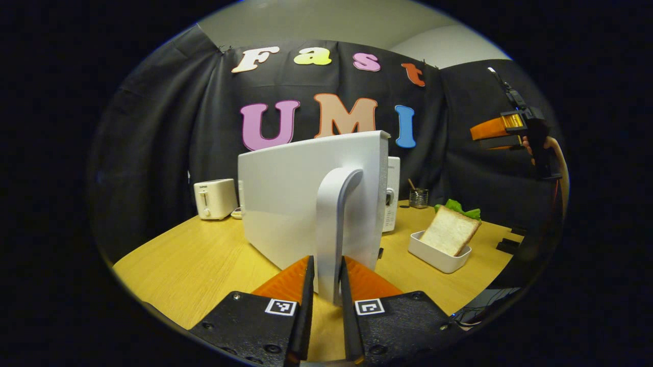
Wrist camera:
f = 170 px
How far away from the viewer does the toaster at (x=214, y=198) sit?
49 cm, roughly.
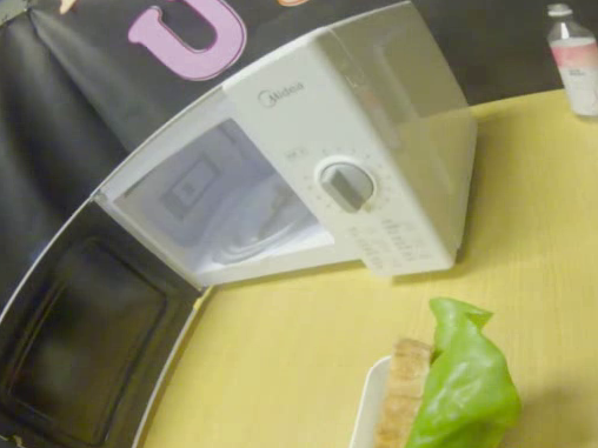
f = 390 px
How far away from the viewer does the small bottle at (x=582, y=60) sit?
31 cm, roughly.
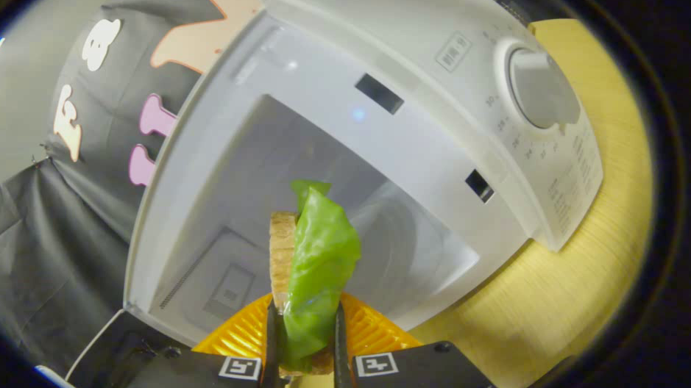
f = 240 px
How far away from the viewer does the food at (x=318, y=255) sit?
11 cm, roughly.
